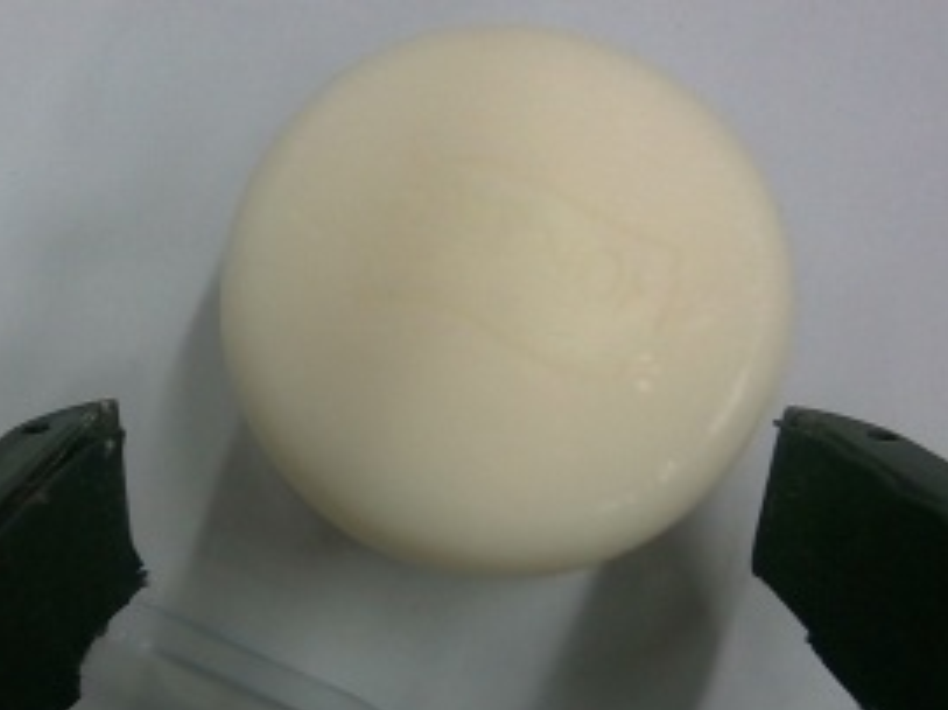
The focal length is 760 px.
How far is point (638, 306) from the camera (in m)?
0.081
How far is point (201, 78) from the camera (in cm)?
12.9
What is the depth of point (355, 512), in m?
0.084
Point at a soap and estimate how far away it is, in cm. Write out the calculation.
Pixel: (501, 299)
Edges: (222, 300), (788, 300)
Size in the image = 788 - 222 = 566 px
True size ≈ 6.2 cm
Distance from the camera = focal length × true size / size in the image = 760 × 6.2 / 566 = 8.3 cm
